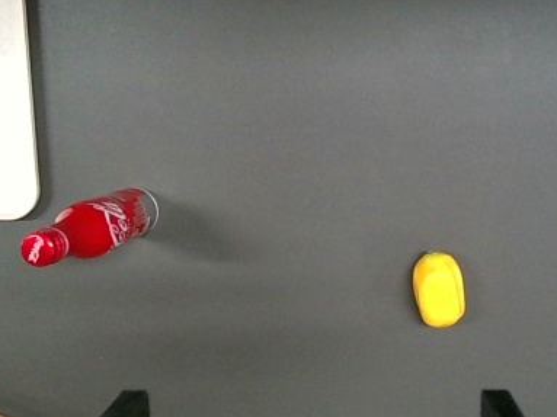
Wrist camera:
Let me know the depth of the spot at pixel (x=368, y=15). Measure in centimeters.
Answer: It's roughly 56.1 centimeters from the lens.
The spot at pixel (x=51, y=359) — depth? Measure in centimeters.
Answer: 66.4 centimeters, roughly.
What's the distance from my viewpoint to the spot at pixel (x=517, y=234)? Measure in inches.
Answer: Close to 22.5 inches.
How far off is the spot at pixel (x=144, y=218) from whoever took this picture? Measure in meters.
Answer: I'd estimate 0.590 meters.
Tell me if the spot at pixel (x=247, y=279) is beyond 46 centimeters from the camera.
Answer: Yes
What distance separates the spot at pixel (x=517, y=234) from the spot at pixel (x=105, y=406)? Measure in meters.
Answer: Roughly 0.500 meters in a straight line.
